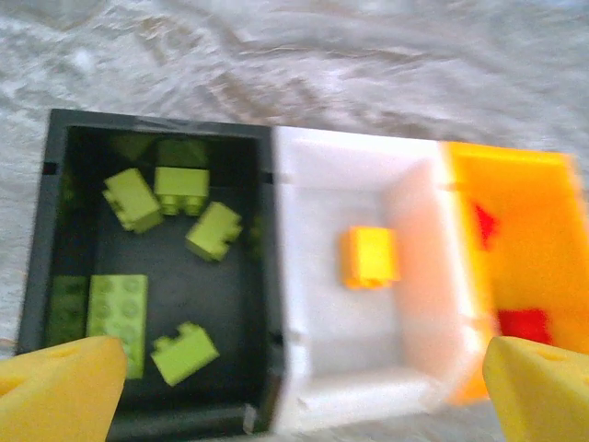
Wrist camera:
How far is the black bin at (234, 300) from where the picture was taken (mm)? It's 257 millimeters away.
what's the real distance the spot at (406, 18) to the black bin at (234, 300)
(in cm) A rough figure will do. Around 35 centimeters, point to point.
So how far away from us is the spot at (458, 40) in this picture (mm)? Looks like 408 millimeters.
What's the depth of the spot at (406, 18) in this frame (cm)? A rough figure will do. About 39 centimeters.
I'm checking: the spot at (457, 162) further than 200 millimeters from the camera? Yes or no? Yes
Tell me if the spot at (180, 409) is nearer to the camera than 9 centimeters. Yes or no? No
